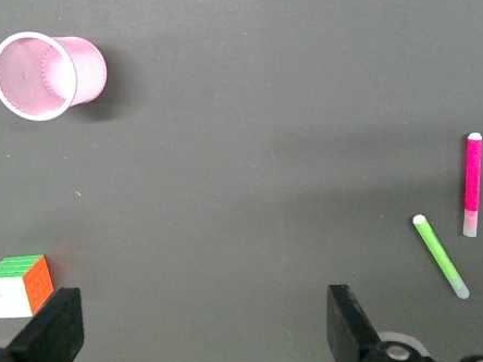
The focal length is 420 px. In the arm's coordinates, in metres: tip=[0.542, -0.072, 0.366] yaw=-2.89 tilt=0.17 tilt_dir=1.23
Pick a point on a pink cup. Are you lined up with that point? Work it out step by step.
Pink cup: pixel (48, 76)
Going straight down, the gripper lands at: (253, 136)
Error right in the image ≈ -0.247 m
Error up in the image ≈ 0.078 m
Image right, in the arm's axes = (cos(yaw), sin(yaw)) = (cos(-2.89), sin(-2.89)) = (-0.969, -0.249)
Image up, in the arm's axes = (-sin(yaw), cos(yaw)) = (0.249, -0.969)
Move = error right * image right + error up * image up = -0.247 * (-0.969, -0.249) + 0.078 * (0.249, -0.969) = (0.259, -0.014) m
Target = tip + move = (0.542, -0.072) + (0.259, -0.014) = (0.801, -0.086) m
Distance to move = sqrt(0.259^2 + (-0.014)^2) = 0.259 m
Lined up (within 0.02 m)? 0.259 >= 0.02, so no
